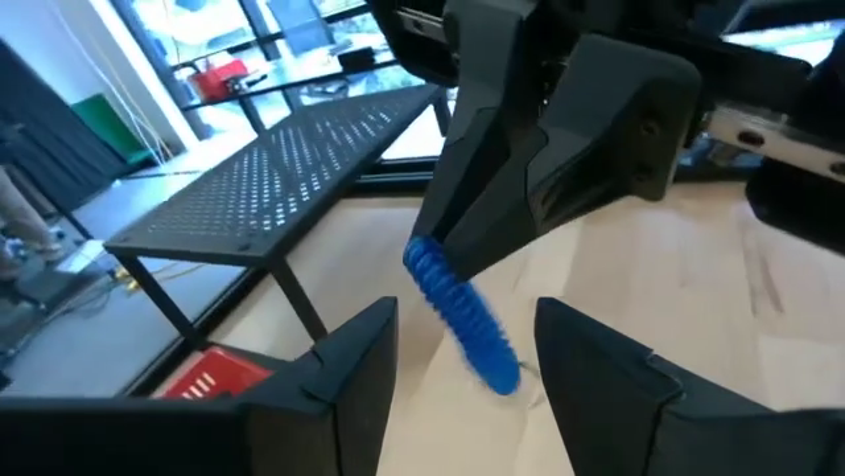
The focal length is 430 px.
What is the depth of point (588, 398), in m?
0.078
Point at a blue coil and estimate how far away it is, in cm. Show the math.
Pixel: (450, 292)
Edge pixels: (448, 324), (482, 302)
Span in pixels = √((482 − 448)² + (324 − 302)²) = 40 px
True span ≈ 1.1 cm
Depth = focal length × true span ÷ span in pixels = 430 × 1.1 ÷ 40 = 11.8 cm
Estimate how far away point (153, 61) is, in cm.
419.3
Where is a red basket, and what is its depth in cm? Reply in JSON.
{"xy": [225, 374], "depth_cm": 38.0}
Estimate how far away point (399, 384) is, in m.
0.364
